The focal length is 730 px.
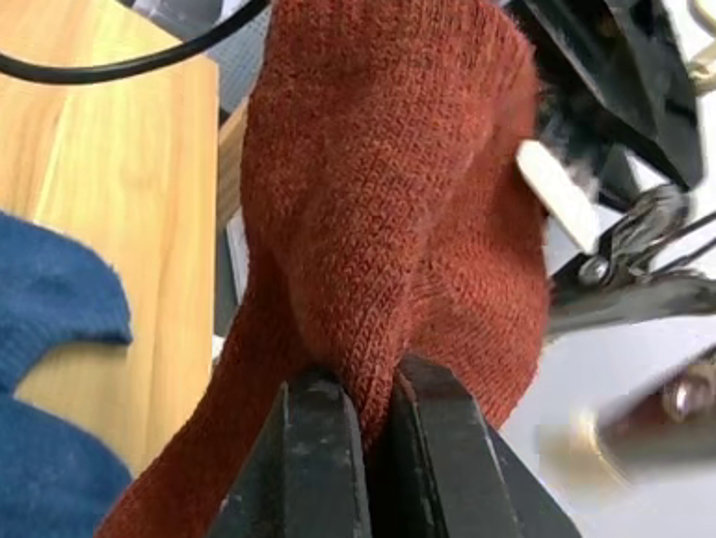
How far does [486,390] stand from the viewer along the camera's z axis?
0.381ft

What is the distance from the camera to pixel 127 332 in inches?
13.41

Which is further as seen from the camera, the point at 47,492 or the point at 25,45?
the point at 25,45

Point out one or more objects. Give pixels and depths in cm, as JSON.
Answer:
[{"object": "rust red sock", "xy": [395, 175], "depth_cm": 9.5}]

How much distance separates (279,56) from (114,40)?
43.7 cm

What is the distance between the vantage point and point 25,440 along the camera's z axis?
0.268 metres

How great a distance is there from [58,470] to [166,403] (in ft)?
0.253

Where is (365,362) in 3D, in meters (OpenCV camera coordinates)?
(0.001, 0.011, 0.085)

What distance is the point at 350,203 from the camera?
94 millimetres

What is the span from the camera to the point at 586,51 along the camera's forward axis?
0.131 m

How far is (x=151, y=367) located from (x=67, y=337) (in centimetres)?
4.7

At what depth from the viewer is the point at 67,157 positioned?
39.4 centimetres

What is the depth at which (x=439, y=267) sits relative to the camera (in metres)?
0.111

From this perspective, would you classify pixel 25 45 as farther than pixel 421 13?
Yes

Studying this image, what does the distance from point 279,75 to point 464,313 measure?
0.046m

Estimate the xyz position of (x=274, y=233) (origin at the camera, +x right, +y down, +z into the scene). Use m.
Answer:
(-0.012, -0.005, 0.105)

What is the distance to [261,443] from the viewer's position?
0.075 metres

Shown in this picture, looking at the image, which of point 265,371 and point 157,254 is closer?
point 265,371
